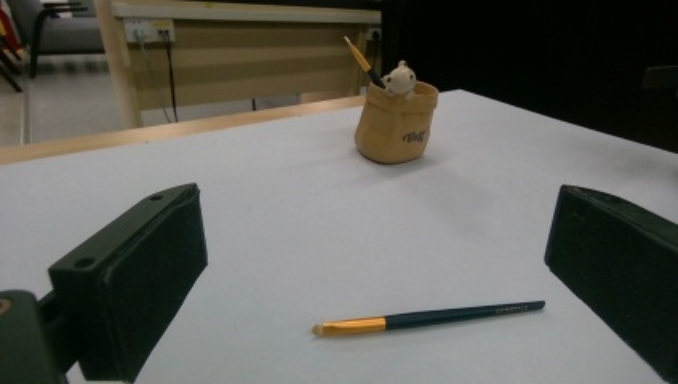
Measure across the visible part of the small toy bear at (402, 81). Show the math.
Actual span ≈ 3.0 cm
Edge pixels: (389, 95), (412, 72)
Apparent span = √((412 − 389)² + (95 − 72)²) = 33 px
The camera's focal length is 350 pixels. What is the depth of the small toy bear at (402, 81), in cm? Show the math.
Depth = focal length × actual span / apparent span = 350 × 3.0 / 33 = 31.8 cm
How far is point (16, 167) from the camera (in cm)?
31.0
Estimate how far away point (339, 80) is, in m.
1.98
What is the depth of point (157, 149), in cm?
36.7
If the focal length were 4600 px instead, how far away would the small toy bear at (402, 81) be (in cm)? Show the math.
Depth = focal length × actual span / apparent span = 4600 × 3.0 / 33 = 418.2 cm
